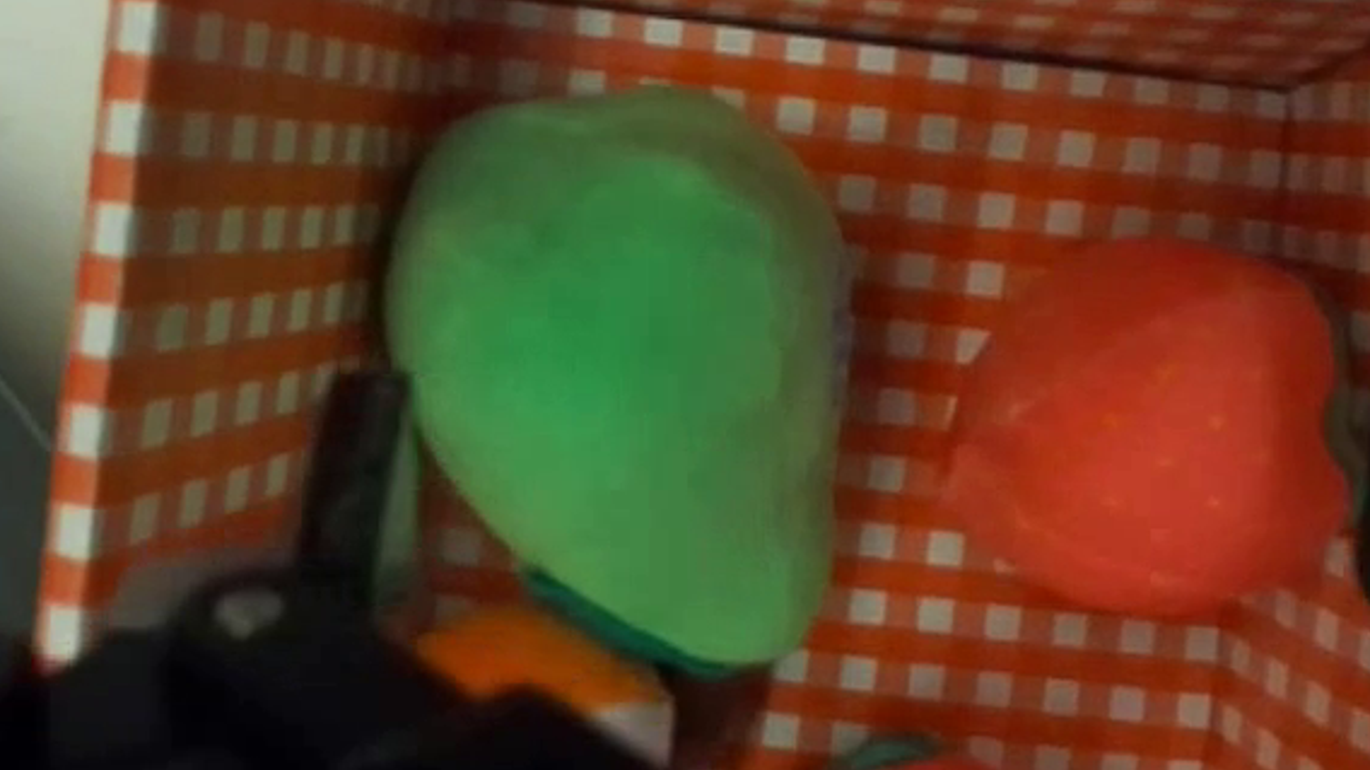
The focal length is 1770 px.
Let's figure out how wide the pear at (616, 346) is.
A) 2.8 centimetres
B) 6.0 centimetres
B)
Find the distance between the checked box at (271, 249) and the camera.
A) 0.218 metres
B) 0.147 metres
A)
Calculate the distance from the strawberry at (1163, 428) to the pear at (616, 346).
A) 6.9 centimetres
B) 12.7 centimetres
A)
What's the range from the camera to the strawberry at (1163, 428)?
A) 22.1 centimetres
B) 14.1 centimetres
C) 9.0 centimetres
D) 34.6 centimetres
A)
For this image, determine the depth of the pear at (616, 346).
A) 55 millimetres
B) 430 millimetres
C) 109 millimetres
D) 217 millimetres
D)
